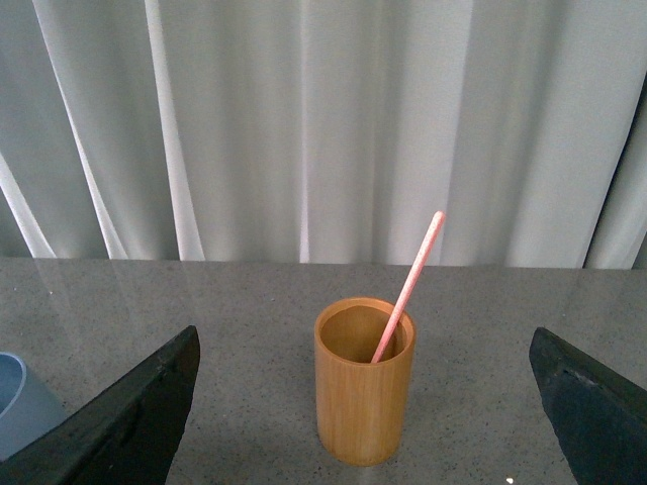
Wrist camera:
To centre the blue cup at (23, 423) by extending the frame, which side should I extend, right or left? left
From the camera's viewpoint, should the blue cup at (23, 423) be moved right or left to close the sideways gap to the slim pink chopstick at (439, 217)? right
